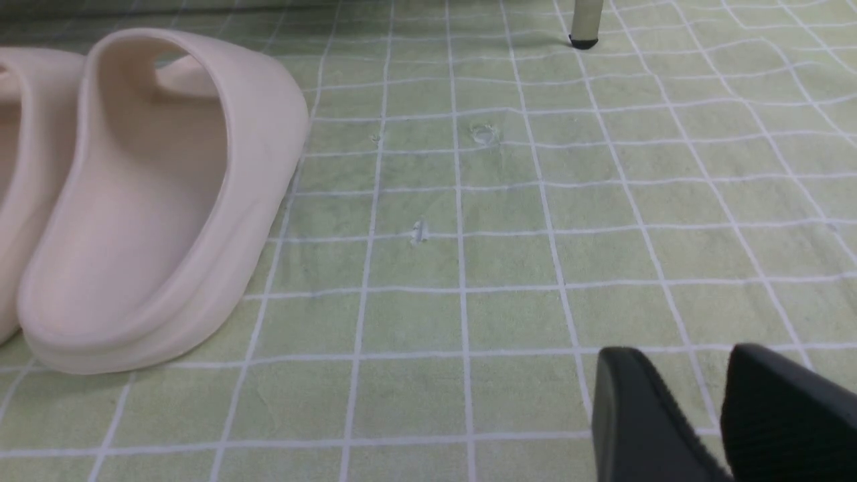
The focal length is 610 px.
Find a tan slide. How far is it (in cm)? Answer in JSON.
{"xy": [195, 124], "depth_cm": 40.2}
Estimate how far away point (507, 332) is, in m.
0.31
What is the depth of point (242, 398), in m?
0.29
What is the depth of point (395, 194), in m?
0.40
